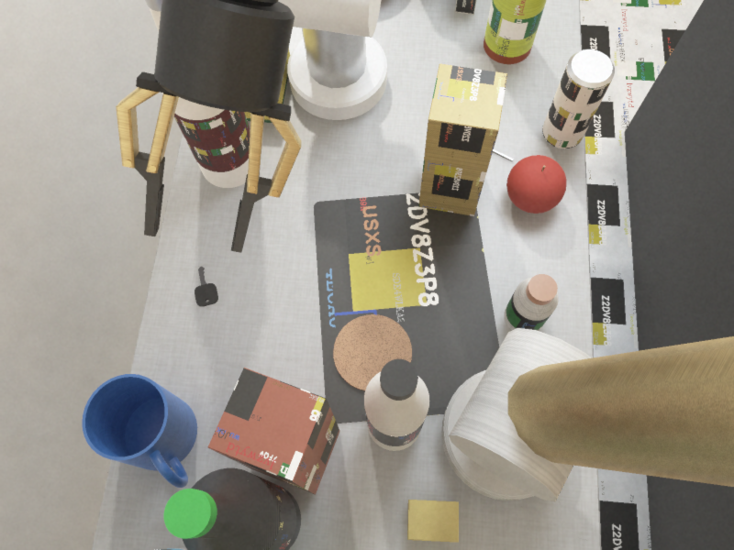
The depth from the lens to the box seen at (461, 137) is 67cm.
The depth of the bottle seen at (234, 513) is 48cm.
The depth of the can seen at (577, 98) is 76cm.
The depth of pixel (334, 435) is 70cm.
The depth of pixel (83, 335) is 108cm.
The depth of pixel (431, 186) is 78cm.
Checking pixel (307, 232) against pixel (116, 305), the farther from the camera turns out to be pixel (116, 305).
